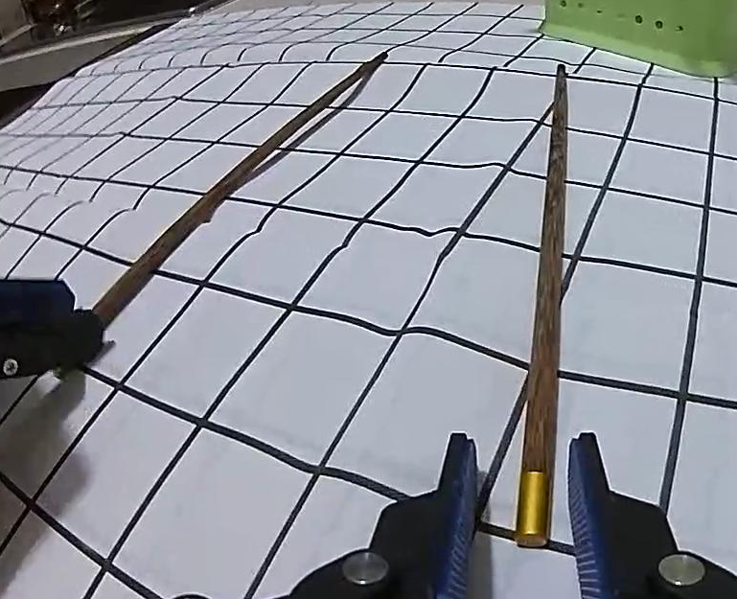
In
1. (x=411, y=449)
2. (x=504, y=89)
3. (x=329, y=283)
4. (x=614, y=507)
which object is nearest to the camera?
(x=614, y=507)

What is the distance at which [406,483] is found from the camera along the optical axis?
0.132 metres

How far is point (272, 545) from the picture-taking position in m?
0.126

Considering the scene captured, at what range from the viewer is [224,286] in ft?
0.664

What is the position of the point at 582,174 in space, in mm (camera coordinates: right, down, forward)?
(82, -50, 217)

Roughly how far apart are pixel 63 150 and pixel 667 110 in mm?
362

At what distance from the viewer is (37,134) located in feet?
1.287

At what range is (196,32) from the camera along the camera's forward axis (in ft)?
1.744

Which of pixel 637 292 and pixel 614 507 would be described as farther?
pixel 637 292

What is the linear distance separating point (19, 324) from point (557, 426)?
0.159 meters

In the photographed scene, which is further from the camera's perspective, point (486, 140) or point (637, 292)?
point (486, 140)

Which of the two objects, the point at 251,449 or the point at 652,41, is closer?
the point at 251,449

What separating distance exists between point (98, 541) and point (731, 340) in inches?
7.14

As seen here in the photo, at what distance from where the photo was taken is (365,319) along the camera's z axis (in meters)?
0.176

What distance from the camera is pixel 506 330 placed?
161 millimetres

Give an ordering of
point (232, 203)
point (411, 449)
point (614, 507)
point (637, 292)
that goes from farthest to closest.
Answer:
point (232, 203) > point (637, 292) > point (411, 449) > point (614, 507)

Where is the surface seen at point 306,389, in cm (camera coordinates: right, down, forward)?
(-1.7, 2.4, 16.0)

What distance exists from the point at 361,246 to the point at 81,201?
171 mm

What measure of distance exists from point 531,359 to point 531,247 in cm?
5.1

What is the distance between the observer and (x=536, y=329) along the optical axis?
0.518 ft

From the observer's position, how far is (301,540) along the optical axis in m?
0.126

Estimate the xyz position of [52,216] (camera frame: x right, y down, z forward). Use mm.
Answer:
(-168, -42, 275)

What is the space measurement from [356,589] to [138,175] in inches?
10.36
